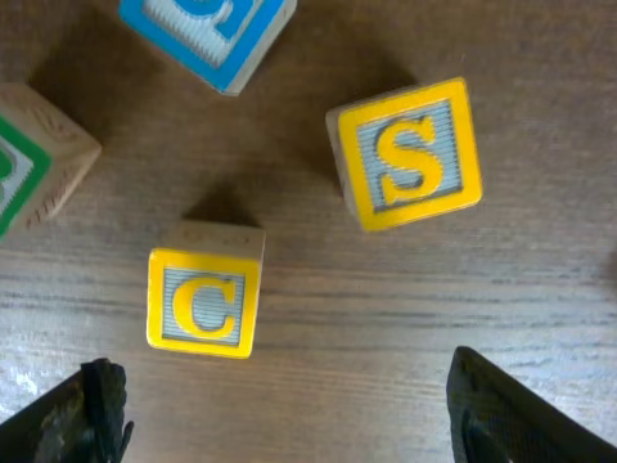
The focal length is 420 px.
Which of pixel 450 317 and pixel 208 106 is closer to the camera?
pixel 208 106

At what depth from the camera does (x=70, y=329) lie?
0.145 meters

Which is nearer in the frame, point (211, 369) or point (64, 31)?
point (64, 31)

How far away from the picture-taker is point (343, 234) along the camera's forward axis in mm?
140

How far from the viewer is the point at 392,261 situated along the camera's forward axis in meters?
0.143

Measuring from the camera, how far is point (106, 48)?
0.119m

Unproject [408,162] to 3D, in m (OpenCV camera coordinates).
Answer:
(0.024, -0.017, 0.103)

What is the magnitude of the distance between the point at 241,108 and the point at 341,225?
4.9cm

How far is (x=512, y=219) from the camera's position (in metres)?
0.141

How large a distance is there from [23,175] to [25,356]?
86 millimetres

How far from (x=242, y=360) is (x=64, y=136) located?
9.5cm

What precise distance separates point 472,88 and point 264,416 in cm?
13.5

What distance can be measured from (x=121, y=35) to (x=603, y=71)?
0.466ft

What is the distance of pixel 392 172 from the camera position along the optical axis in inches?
4.09

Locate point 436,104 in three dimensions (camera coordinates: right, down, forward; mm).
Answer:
(29, -29, 99)

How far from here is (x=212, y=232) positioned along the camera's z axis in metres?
0.127

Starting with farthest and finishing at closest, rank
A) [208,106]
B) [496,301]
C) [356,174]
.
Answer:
[496,301], [208,106], [356,174]

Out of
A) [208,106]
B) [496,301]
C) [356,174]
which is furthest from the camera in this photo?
[496,301]

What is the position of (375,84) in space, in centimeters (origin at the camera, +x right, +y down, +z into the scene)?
(2.0, -4.4, 12.7)

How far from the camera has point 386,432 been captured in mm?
163

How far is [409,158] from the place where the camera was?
4.03 inches

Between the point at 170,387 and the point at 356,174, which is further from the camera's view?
the point at 170,387

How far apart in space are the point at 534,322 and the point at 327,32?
0.119 m
